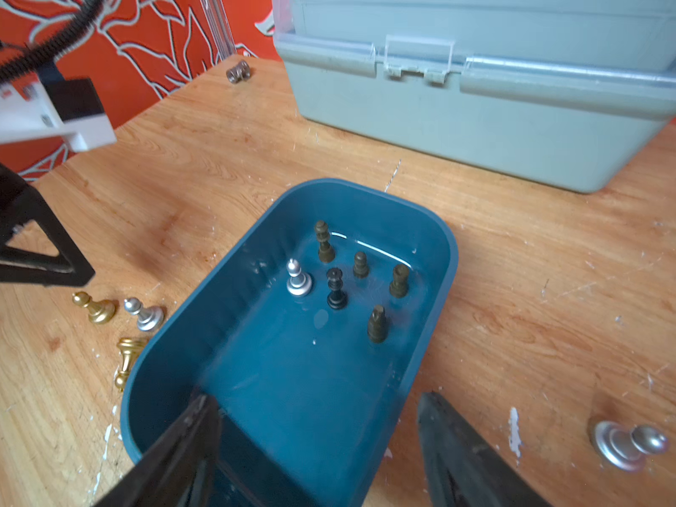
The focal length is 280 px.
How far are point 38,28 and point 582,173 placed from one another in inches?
33.23

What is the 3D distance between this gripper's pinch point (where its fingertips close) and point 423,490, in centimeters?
14.9

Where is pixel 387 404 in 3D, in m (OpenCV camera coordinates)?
(0.036, 0.106, 0.220)

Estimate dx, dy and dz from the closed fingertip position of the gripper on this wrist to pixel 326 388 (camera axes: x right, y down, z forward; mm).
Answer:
(-4, 52, 134)

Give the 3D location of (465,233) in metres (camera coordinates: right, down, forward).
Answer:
(0.132, -0.021, 0.308)

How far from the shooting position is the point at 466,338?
247mm

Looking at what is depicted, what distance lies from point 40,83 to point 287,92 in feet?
1.396

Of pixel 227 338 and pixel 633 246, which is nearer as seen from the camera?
pixel 227 338

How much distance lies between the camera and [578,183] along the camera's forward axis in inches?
12.19

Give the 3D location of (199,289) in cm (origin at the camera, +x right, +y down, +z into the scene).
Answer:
(-11.1, 2.6, 22.0)

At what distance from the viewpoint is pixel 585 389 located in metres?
0.220

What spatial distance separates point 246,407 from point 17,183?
0.719 ft

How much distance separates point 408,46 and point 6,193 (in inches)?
13.83

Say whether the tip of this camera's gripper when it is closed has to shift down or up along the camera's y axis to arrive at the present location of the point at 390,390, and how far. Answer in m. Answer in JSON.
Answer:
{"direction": "down", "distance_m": 0.050}

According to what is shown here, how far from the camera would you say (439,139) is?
0.355m

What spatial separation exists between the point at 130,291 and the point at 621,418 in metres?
0.442

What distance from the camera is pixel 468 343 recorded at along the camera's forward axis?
244mm

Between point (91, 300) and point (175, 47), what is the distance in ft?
2.077

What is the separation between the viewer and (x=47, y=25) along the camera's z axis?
464mm

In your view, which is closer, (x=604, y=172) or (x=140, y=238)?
(x=604, y=172)

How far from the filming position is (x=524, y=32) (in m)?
0.255

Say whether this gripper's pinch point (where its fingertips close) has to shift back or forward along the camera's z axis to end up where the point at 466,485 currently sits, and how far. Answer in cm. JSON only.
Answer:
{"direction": "back", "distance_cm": 2.2}

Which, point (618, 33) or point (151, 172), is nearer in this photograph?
point (618, 33)

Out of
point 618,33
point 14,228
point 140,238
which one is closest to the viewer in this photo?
point 14,228

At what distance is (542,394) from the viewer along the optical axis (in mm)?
220

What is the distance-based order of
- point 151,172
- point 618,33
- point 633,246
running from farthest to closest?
point 151,172 > point 633,246 > point 618,33

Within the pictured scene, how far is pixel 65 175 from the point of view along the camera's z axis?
0.457m
